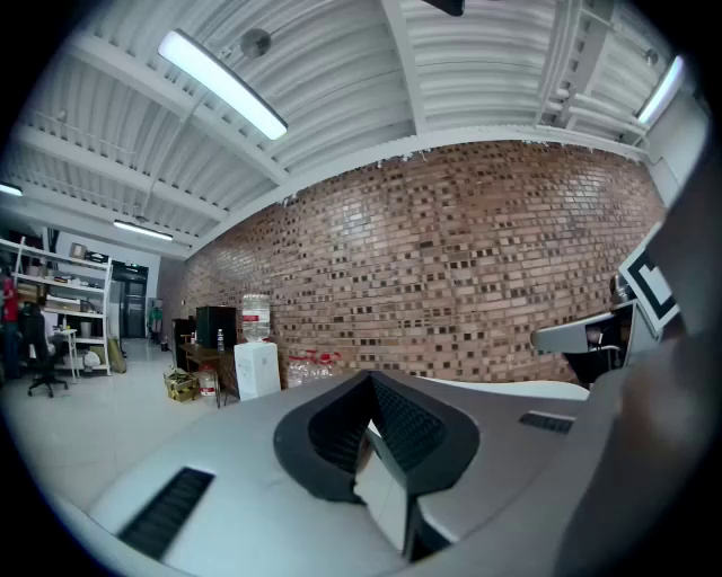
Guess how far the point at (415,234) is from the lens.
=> I'd estimate 48.2 in.
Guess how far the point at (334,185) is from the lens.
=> I'd estimate 61.6 in.
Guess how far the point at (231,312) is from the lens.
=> I'd estimate 71.8 in.
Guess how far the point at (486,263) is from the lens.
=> I'd estimate 40.3 in.
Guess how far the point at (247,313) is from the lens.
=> I'd estimate 53.0 in.
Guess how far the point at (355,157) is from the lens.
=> I'd estimate 60.2 in.
